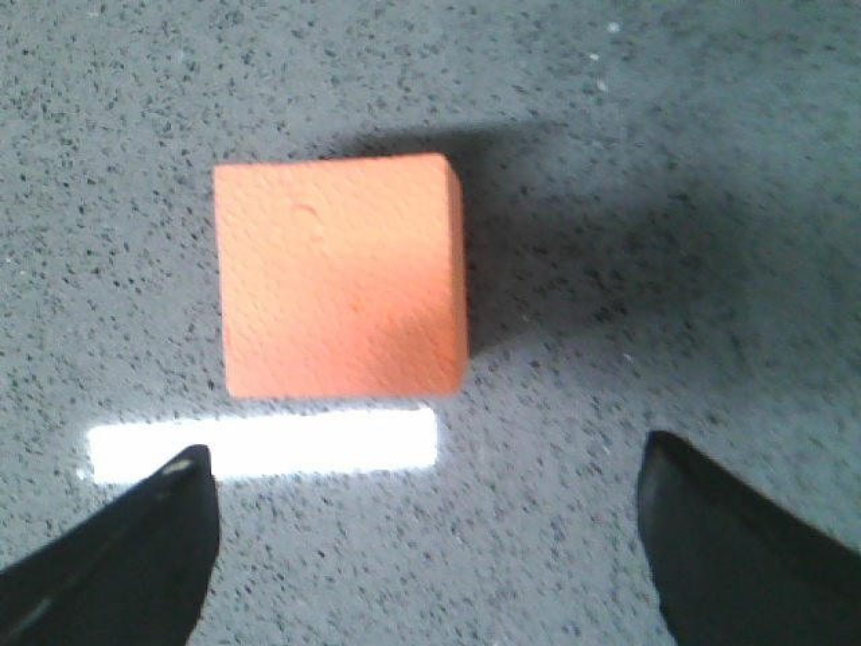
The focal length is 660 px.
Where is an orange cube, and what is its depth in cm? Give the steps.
Pixel: (342, 249)
Edge pixels: (336, 161), (349, 395)
Span in pixels = sqrt((349 - 336)^2 + (395 - 161)^2) = 234 px
Real span: about 5.9 cm
Depth = focal length * real span / span in pixels = 660 * 5.9 / 234 = 16.6 cm
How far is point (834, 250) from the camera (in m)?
0.21
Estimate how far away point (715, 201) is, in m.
0.22
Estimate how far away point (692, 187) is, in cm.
21.8
